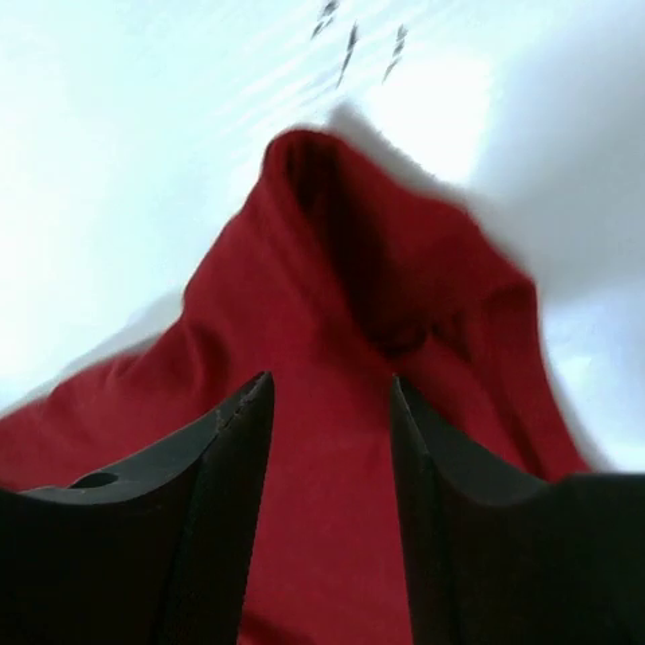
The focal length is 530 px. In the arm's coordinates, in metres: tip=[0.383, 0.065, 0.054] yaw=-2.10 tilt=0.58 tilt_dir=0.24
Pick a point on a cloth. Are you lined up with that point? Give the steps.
Cloth: at (346, 281)
Spot straight below the gripper: (362, 349)
Gap right in the picture: about -0.009 m
Gap up in the picture: about 0.019 m
Picture right, in the arm's axes = (cos(yaw), sin(yaw)) = (cos(-2.10), sin(-2.10)) = (-0.505, -0.863)
Picture up, in the arm's axes = (-sin(yaw), cos(yaw)) = (0.863, -0.505)
Move = gap right * picture right + gap up * picture up = -0.009 * (-0.505, -0.863) + 0.019 * (0.863, -0.505) = (0.021, -0.002) m
Target = tip + move = (0.383, 0.065) + (0.021, -0.002) = (0.404, 0.063) m
Distance to move = sqrt(0.021^2 + (-0.002)^2) = 0.021 m
Lined up (within 0.02 m)? 0.021 >= 0.02, so no
